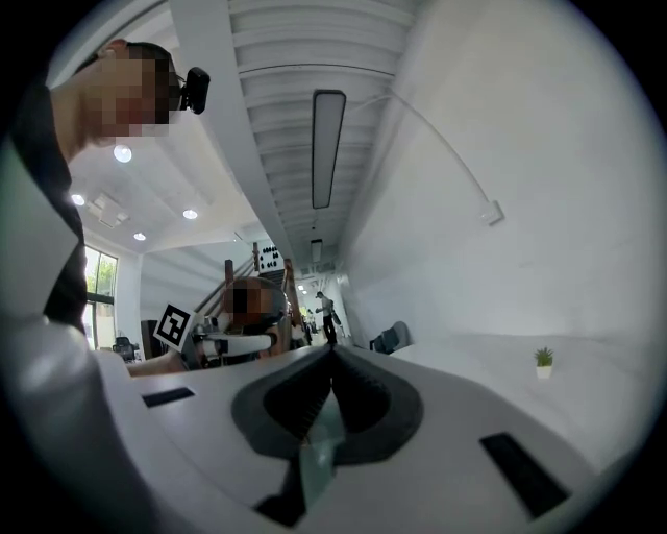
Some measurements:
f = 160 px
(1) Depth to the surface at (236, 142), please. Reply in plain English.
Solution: 92 centimetres, roughly.
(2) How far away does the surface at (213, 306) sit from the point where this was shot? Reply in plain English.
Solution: Its depth is about 246 centimetres.
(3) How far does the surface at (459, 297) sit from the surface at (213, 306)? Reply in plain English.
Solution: Somewhere around 349 centimetres.
